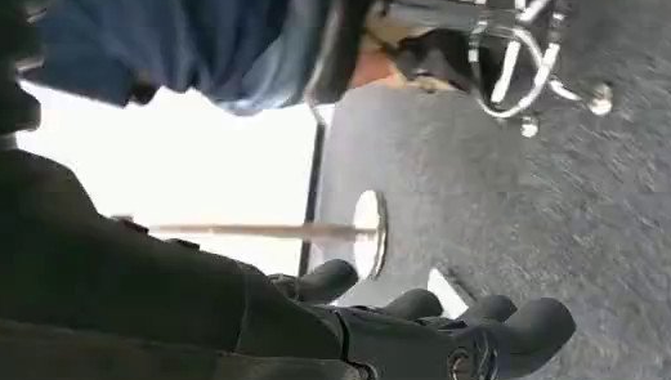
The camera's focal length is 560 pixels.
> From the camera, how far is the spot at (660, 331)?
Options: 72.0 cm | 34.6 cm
72.0 cm
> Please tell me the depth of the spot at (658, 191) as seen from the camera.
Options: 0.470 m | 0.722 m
0.722 m
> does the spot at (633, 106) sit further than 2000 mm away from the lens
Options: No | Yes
No
